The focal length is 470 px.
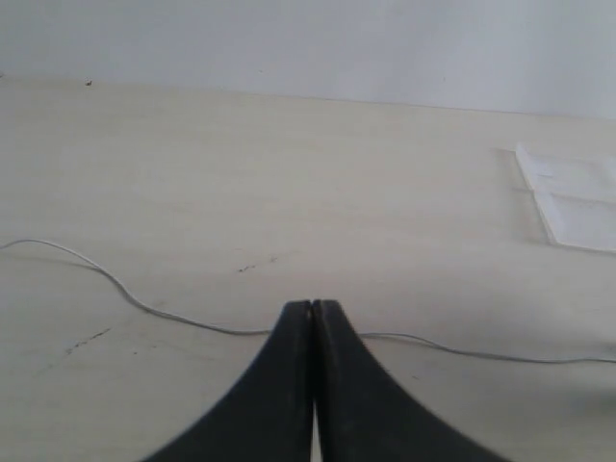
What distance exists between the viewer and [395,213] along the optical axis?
1.503ft

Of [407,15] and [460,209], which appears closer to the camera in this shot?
[460,209]

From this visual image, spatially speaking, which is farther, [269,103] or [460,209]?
[269,103]

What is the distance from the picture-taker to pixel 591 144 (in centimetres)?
62.4

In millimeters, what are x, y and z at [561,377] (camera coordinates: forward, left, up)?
(320, -170, -112)

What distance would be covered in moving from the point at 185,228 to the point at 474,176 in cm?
32.0

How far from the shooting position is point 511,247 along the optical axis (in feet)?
1.41

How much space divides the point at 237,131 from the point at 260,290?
263mm

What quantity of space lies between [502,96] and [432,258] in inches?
14.73

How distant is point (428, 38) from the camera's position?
62.3 centimetres

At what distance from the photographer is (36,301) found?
13.10 inches

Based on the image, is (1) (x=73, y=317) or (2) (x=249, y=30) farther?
(2) (x=249, y=30)

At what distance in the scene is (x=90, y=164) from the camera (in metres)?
0.48

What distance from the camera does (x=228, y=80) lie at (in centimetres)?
64.6

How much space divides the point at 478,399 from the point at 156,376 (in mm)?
201

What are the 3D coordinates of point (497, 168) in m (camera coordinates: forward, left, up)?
(0.548, -0.219, 0.047)

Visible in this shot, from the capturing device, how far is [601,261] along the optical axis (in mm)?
426
